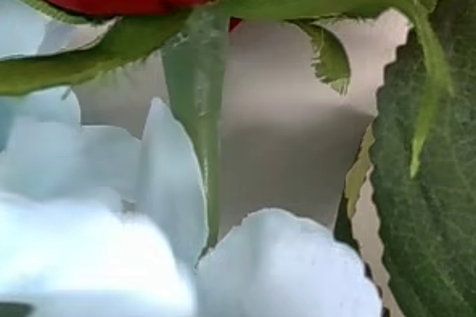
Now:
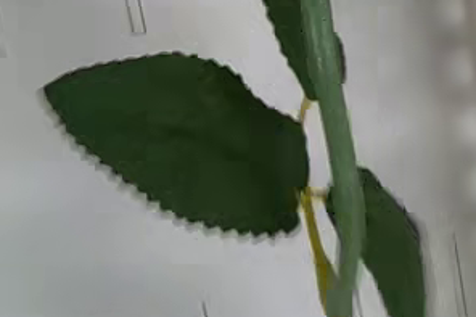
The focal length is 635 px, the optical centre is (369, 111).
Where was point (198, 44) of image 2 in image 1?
out of view
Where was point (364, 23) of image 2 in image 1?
out of view
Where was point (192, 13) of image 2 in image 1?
out of view
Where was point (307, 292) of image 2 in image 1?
out of view
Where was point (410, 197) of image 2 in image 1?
out of view
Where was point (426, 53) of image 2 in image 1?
out of view
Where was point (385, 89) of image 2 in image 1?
out of view
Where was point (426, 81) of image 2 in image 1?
out of view
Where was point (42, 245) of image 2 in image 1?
out of view
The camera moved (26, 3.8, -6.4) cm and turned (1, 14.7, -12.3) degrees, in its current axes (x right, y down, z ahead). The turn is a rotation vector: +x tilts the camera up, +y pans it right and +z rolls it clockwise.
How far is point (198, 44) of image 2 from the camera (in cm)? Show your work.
Match in image 1: out of view, so can't triangulate
Depth by eye ≈ 24.0 cm
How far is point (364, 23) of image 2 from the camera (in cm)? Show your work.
Match in image 1: out of view, so can't triangulate
Depth by eye ≈ 25.7 cm
